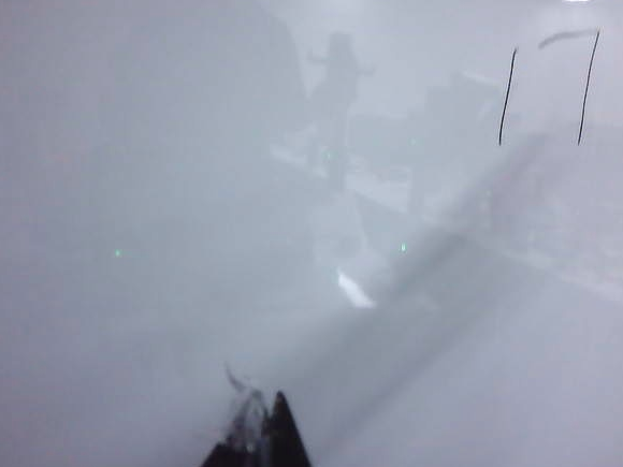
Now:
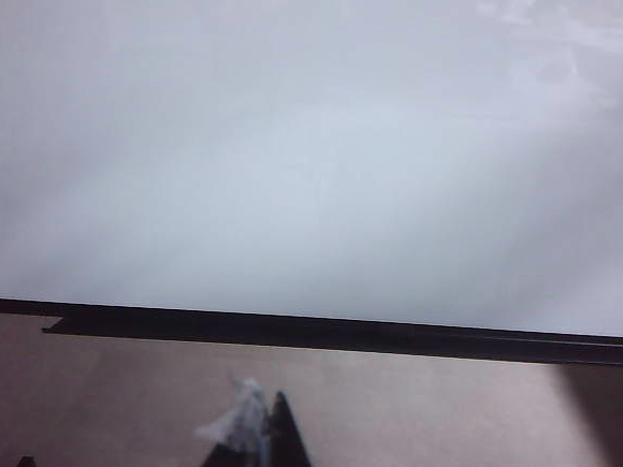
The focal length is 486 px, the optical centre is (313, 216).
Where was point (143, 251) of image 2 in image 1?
out of view
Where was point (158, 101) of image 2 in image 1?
out of view
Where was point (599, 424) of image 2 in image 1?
out of view
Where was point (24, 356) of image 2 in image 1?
out of view
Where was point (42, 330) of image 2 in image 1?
out of view
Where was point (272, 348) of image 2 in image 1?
out of view
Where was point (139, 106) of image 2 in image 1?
out of view
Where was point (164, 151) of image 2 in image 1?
out of view
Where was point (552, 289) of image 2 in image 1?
out of view
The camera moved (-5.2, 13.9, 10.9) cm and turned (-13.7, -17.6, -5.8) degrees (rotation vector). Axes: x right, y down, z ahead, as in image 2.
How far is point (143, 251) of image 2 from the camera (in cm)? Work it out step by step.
Match in image 1: out of view, so can't triangulate
Depth ≈ 46.1 cm
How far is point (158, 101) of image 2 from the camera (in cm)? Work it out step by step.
Match in image 1: out of view, so can't triangulate
Depth ≈ 39.1 cm
